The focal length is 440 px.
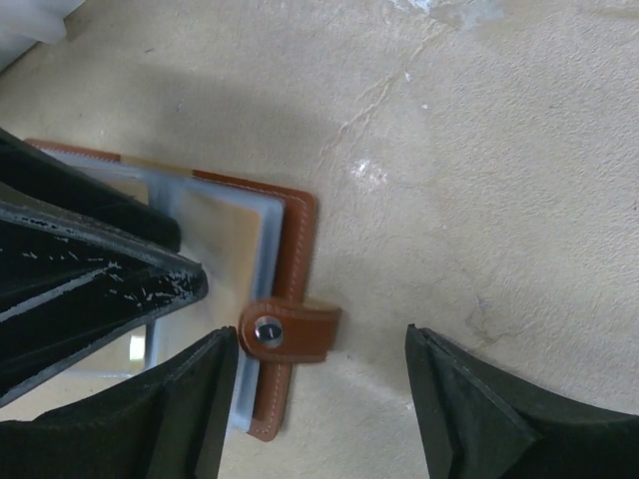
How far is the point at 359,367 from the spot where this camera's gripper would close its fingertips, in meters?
0.029

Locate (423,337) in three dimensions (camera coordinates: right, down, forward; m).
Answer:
(0.033, 0.031, 0.134)

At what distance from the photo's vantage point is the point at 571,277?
0.131 metres

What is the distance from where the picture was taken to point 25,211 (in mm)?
110

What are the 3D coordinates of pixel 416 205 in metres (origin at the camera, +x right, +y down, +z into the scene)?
(0.033, -0.012, 0.148)

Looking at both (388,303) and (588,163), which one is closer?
(588,163)

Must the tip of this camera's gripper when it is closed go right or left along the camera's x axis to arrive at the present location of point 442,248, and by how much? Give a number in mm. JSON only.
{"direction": "right", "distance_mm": 41}

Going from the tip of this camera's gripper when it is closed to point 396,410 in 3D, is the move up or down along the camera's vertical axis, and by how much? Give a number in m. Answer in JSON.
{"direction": "down", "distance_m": 0.035}

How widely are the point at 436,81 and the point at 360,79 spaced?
1.04 inches

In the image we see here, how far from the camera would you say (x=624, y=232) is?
12.5 centimetres

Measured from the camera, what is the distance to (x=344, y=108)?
155 millimetres

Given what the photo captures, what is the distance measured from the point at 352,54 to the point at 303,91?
0.073 ft

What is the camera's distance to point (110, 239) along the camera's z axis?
12.8 centimetres

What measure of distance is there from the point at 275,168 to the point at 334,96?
1.39 inches

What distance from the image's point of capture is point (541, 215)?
13.3 cm

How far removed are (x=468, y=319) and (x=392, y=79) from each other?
0.086 metres

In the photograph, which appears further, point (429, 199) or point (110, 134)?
point (110, 134)

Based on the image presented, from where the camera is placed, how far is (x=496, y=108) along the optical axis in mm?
135

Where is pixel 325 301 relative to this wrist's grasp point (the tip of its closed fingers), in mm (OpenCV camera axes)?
(1, -4, 18)

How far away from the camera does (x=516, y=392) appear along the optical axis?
0.080 meters

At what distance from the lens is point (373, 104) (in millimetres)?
151

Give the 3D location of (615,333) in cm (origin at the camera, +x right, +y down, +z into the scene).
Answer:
(9.0, 2.9, 12.8)

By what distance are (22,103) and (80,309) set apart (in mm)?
154

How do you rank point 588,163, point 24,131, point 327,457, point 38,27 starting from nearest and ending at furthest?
point 588,163, point 327,457, point 38,27, point 24,131

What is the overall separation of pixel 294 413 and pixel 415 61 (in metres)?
0.141

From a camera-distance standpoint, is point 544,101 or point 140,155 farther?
point 140,155

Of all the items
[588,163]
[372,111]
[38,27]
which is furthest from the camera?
[38,27]
